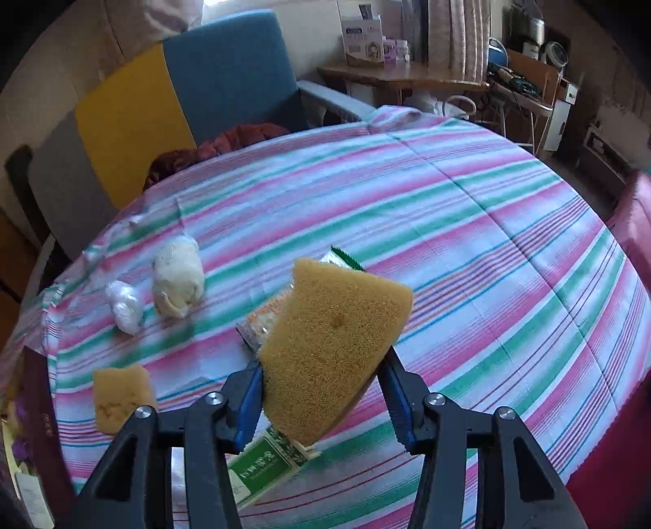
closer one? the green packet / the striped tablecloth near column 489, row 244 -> The green packet
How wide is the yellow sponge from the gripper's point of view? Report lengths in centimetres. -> 4.7 centimeters
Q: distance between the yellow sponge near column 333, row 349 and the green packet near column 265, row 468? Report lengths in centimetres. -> 8.8 centimeters
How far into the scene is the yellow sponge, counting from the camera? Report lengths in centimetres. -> 9.6 centimeters
